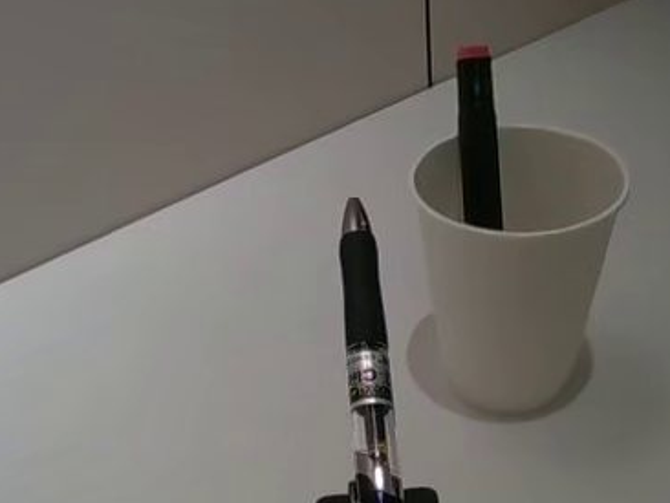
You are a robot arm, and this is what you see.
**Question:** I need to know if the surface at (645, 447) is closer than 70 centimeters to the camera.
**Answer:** yes

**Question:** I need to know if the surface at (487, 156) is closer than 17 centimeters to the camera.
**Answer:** no

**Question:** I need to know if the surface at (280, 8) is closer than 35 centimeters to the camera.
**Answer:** no

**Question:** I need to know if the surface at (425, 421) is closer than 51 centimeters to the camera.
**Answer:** yes

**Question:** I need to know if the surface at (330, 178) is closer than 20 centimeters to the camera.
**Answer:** no

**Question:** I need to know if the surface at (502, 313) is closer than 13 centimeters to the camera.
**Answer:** no

